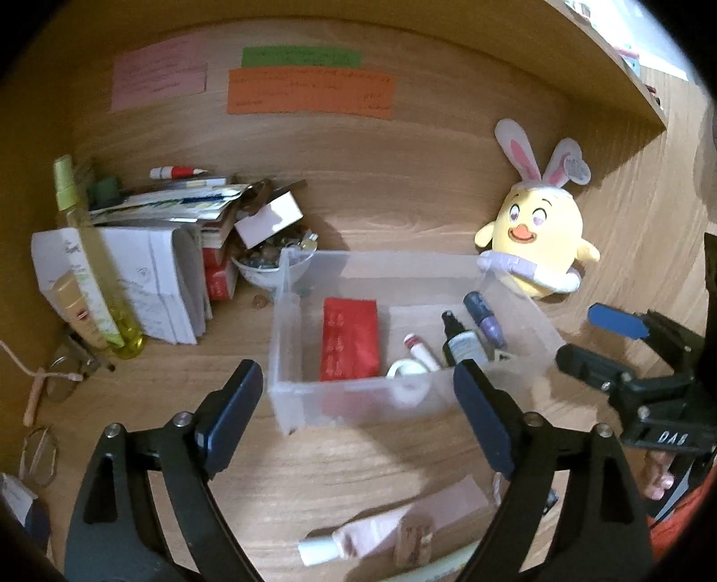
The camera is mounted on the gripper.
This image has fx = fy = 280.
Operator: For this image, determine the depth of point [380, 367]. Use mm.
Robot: about 265 mm
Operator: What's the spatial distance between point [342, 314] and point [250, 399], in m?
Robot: about 0.187 m
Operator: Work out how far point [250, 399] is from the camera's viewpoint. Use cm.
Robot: about 9.3 cm
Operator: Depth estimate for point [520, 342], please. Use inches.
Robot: about 10.6 in
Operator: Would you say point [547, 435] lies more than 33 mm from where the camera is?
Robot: yes
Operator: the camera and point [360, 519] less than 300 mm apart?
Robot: yes
